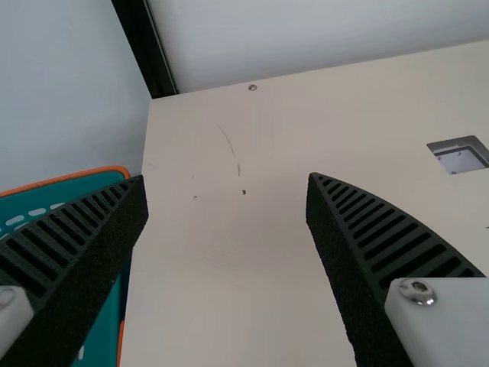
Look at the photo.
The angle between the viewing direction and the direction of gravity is 39°.
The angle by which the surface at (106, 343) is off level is 11°.
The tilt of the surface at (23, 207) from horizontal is 84°.
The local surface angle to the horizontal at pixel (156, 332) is 0°.
